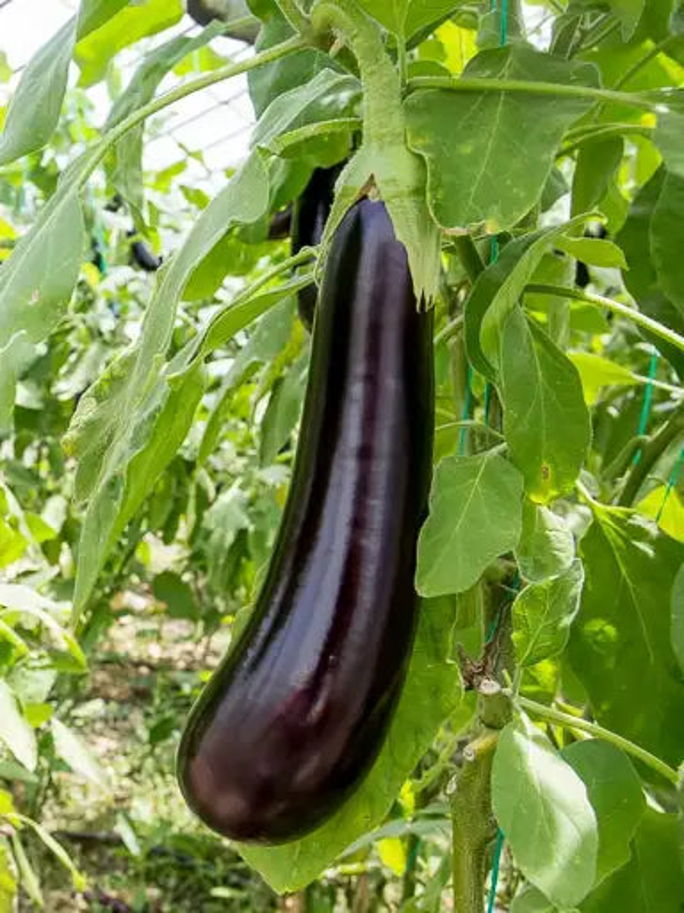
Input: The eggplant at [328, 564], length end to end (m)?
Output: 0.203
